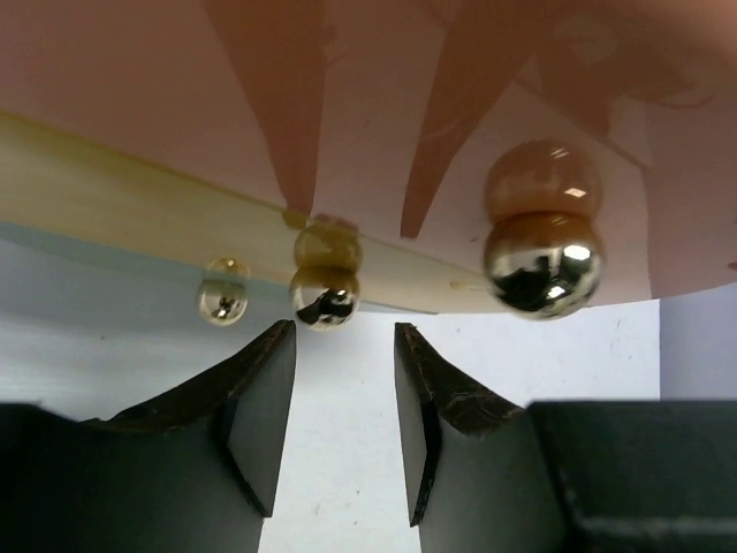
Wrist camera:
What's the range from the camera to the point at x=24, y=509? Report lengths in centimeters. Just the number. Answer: 3.7
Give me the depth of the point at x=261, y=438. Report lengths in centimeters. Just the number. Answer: 10.2
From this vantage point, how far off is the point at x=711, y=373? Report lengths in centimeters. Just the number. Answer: 70.7
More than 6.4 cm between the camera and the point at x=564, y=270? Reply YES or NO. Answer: YES
